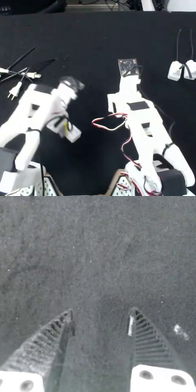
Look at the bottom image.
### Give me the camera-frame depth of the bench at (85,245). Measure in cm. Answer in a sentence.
The bench at (85,245) is at a depth of 15.5 cm.

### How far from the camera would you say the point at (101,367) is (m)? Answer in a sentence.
The distance from the camera to the point at (101,367) is 0.150 m.

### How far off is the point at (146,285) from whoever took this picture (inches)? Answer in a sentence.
Seen from the camera, the point at (146,285) lies at a depth of 6.0 in.

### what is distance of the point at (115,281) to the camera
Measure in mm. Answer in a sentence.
The depth of the point at (115,281) is 152 mm.

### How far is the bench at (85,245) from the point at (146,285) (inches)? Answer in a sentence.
The distance of the bench at (85,245) from the point at (146,285) is about 2.4 in.

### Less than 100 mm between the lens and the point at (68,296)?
no

